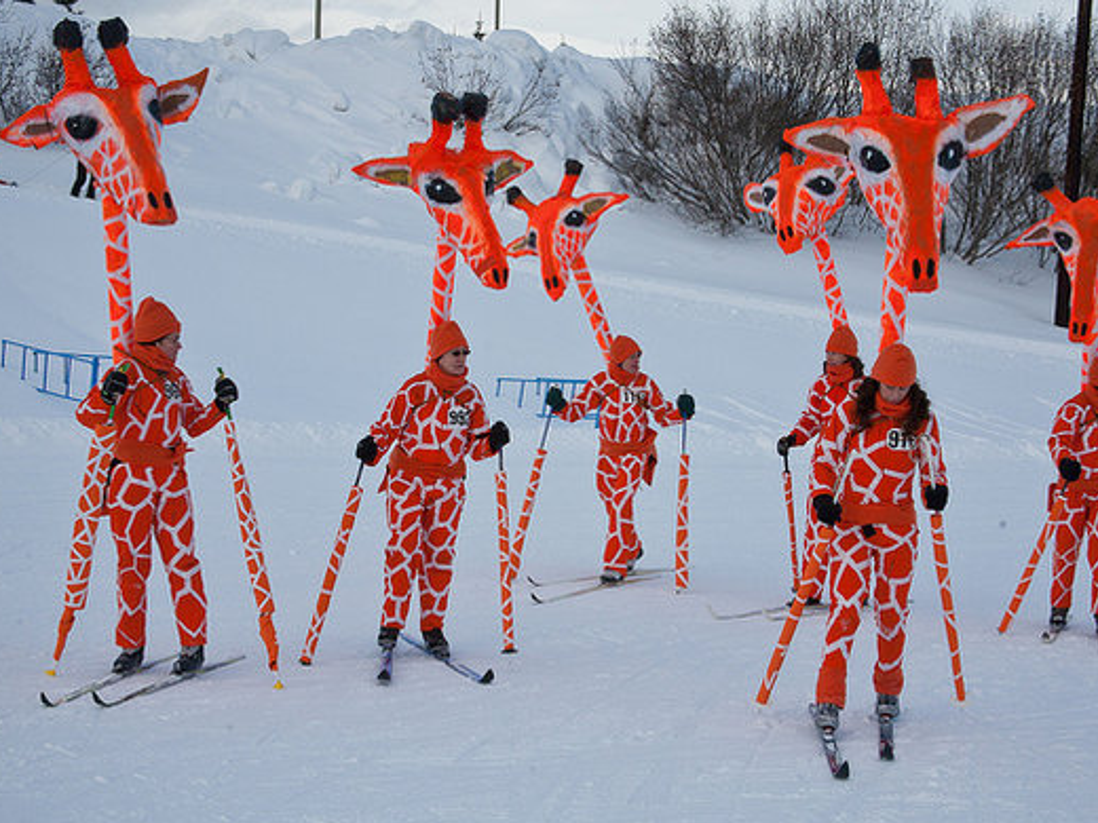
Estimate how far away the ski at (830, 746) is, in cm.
532.4
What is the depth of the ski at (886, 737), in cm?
550.8
